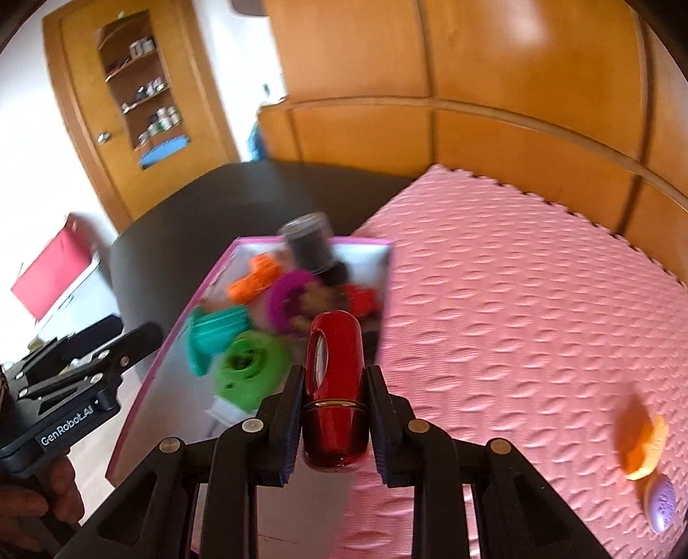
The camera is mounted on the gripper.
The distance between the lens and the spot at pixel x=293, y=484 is 5.7 in.
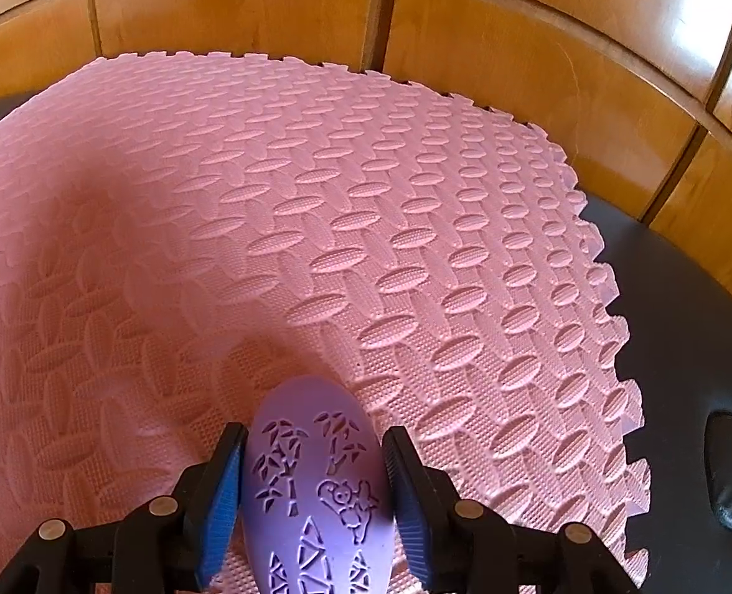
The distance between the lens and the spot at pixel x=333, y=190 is 8.3 in.
